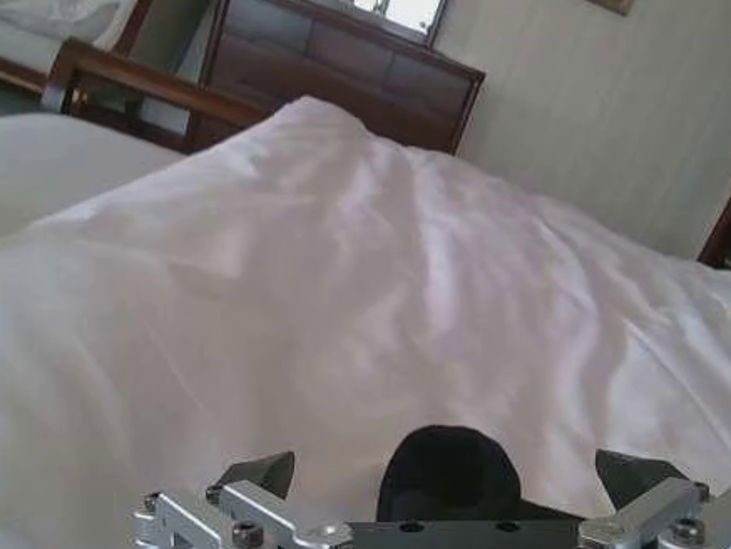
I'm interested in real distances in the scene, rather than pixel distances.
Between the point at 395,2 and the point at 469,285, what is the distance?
293.8 cm

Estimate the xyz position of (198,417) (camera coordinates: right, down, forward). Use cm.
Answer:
(-6.2, 5.3, 24.8)

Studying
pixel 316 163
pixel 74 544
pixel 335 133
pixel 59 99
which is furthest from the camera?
pixel 59 99

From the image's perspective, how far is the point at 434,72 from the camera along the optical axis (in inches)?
113.11

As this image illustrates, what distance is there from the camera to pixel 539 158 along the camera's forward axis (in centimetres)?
345.6

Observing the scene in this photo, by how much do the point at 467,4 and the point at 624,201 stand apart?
130.8 cm

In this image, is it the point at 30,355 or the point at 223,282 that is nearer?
the point at 30,355

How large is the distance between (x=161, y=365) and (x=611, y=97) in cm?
349.5

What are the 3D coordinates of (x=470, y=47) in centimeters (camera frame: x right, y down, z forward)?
(52.5, -111.7, 330.5)

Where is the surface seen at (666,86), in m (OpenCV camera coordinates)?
(1.537, -0.960, 3.324)

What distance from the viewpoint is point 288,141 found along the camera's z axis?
87.0 cm

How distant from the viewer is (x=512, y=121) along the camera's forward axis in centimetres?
340.5

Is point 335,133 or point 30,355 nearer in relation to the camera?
point 30,355

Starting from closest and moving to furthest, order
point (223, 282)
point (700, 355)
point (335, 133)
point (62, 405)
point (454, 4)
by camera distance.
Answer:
point (62, 405) → point (223, 282) → point (700, 355) → point (335, 133) → point (454, 4)

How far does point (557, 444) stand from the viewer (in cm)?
38.2

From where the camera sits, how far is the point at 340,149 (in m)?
1.022

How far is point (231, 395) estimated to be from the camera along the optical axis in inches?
10.73

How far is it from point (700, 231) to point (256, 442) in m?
3.788

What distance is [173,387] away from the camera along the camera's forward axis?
0.830ft

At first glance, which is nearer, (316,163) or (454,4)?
(316,163)

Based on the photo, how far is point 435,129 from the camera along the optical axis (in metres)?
2.945

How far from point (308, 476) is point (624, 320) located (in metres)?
0.494

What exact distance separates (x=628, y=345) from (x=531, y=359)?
0.144 meters
